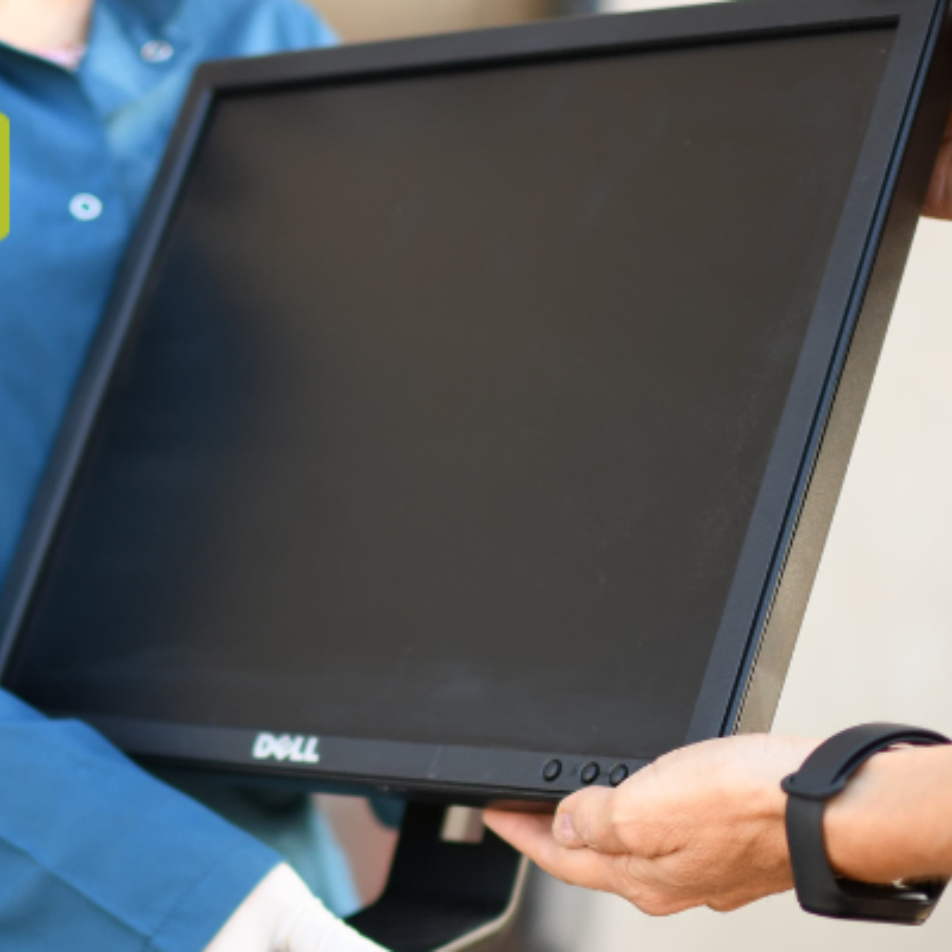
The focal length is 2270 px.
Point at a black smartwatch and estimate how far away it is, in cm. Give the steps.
Pixel: (812, 836)
Endpoints: (843, 731), (857, 919)
Size in pixels = sqrt((857 - 843)^2 + (919 - 731)^2) = 189 px
Actual size: about 6.2 cm
Depth = focal length * actual size / size in pixels = 2270 * 6.2 / 189 = 74.5 cm
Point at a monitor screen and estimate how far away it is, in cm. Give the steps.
Pixel: (458, 403)
Endpoints: (51, 710), (893, 39)
Size in pixels = sqrt((893 - 51)^2 + (710 - 39)^2) = 1077 px
Actual size: about 41.1 cm
Depth = focal length * actual size / size in pixels = 2270 * 41.1 / 1077 = 86.6 cm
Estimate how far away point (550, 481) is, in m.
0.830
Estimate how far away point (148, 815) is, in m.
0.840
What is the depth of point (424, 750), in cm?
81.1
